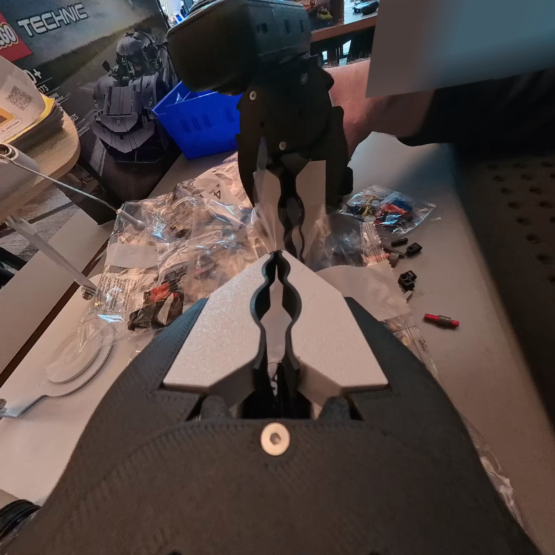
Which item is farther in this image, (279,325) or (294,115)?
(279,325)

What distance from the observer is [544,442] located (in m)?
0.141

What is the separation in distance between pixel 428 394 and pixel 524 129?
333 millimetres

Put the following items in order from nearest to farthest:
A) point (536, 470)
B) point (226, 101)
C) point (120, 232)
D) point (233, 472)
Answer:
point (233, 472) → point (536, 470) → point (120, 232) → point (226, 101)

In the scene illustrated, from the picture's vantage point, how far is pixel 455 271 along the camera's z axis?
0.715 ft

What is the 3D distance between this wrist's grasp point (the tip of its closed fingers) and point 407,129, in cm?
22.1

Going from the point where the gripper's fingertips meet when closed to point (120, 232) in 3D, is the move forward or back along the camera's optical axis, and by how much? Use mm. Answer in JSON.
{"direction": "forward", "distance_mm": 182}

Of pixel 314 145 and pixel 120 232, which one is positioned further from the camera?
pixel 120 232

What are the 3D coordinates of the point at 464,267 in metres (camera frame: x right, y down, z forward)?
(0.175, -0.010, 0.218)

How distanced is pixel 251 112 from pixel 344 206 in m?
0.165

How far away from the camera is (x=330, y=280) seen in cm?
16.9

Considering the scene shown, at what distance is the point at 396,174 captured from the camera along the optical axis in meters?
0.317

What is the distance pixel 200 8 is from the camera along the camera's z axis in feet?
0.318

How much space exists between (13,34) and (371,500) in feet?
1.709

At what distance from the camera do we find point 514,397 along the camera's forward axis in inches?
6.17

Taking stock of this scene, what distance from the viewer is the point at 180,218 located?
34.6cm

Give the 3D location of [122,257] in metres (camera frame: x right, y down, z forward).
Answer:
(-0.204, -0.026, 0.307)

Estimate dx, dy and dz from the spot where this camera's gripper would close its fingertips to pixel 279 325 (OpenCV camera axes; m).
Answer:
(0.001, 0.061, 0.071)

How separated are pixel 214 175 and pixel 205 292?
22.8 centimetres

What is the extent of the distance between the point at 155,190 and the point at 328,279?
0.445 meters

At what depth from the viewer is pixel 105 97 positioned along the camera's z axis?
14.95 inches

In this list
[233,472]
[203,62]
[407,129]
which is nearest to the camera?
[233,472]

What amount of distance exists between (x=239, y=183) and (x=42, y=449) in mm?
385

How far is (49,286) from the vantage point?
0.362 metres

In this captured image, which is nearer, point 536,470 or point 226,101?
point 536,470

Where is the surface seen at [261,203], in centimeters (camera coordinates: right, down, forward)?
(-1.5, -6.7, 20.9)

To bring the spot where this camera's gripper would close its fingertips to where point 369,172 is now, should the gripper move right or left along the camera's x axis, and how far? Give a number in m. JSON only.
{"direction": "right", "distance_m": 0.132}
